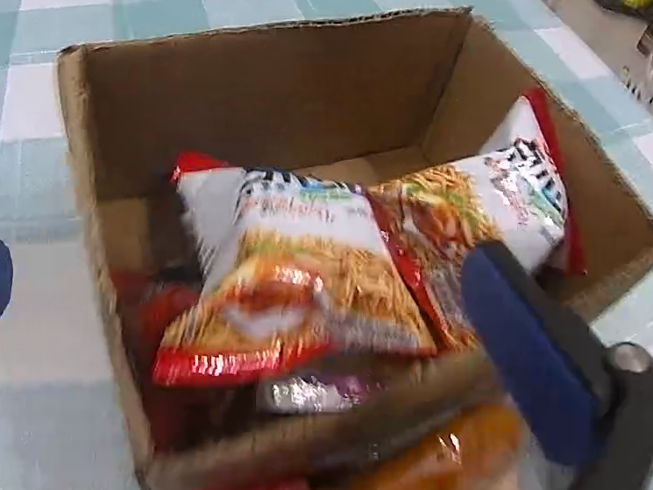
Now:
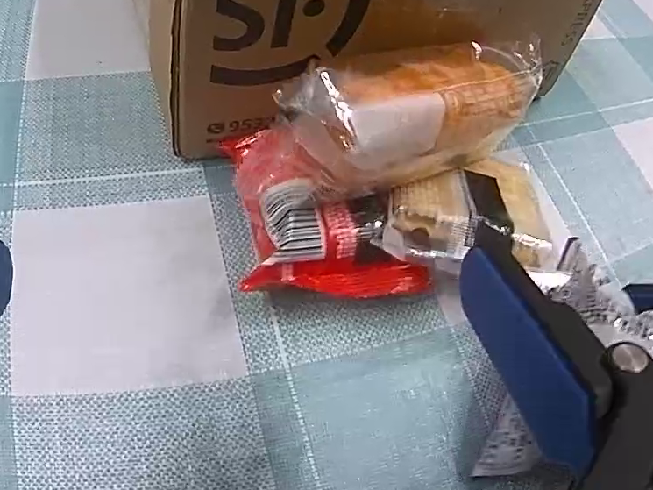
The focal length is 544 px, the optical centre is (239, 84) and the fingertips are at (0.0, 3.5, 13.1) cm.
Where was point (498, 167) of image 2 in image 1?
[489, 485]
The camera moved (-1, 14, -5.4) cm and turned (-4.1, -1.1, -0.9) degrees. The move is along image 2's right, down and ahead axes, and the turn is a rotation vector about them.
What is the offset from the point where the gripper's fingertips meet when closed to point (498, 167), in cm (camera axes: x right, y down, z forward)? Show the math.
In image 1: (489, 485)
Lens distortion: too large to triangulate
Depth by eye ≈ 21.9 cm
Right of the camera ≈ 11.5 cm
Down from the camera ≈ 3.7 cm
Offset = (right, down, depth) − fingertips = (11.5, 3.7, 21.9) − (0.0, 3.5, 13.1) = (11.5, 0.2, 8.8) cm
Between the fingers? no
